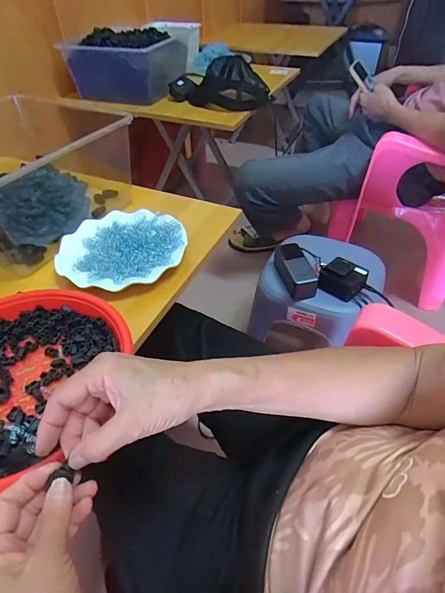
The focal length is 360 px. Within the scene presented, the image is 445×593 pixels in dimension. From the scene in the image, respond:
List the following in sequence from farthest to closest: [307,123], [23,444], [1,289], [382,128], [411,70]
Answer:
1. [307,123]
2. [411,70]
3. [382,128]
4. [1,289]
5. [23,444]

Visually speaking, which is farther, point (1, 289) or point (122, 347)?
point (1, 289)

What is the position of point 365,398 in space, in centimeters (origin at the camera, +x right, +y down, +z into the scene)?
(12.7, 9.1, 32.4)

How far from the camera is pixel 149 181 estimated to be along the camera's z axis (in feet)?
4.892

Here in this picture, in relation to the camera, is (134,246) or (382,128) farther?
(382,128)

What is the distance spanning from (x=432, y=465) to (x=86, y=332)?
369mm

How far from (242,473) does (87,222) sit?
17.18 inches

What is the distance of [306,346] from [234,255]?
50.9cm

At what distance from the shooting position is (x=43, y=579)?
0.713ft

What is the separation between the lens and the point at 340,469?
0.306m

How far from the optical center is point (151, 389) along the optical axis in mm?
272

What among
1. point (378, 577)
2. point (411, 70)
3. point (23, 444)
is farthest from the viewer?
point (411, 70)

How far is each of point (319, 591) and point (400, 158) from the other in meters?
0.904

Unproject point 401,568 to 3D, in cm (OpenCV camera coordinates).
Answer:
(10.7, 16.3, 21.8)

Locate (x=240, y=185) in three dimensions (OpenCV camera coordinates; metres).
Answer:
(0.048, -0.294, 0.961)

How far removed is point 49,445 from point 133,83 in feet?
3.477

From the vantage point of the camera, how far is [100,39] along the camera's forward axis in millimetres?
1014

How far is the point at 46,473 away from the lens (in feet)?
0.909

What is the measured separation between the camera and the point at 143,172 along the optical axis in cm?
145.5

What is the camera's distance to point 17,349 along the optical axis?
42.4 cm

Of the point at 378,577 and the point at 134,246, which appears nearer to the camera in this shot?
the point at 378,577

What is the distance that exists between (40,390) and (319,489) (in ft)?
0.952

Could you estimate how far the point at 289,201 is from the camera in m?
1.020
